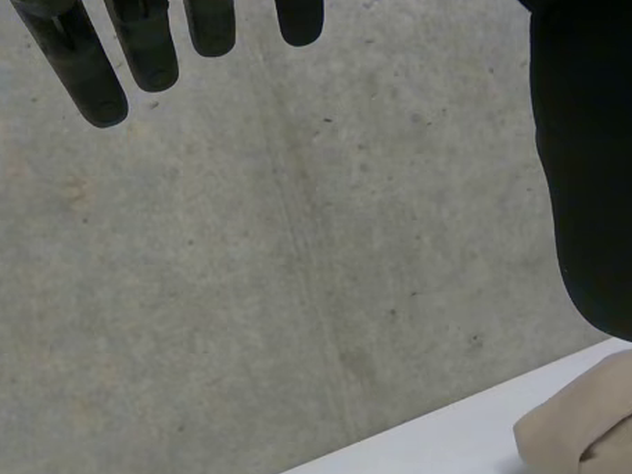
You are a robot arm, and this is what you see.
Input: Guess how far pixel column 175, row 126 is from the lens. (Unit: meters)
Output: about 0.666 meters
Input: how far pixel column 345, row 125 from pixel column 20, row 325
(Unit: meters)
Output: about 0.466 meters
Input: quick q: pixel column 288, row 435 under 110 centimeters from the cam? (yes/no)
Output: yes
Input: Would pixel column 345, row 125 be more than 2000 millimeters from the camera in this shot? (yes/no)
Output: no
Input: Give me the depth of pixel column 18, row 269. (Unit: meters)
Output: about 0.615 meters
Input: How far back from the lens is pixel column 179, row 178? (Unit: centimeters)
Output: about 66.7 centimeters
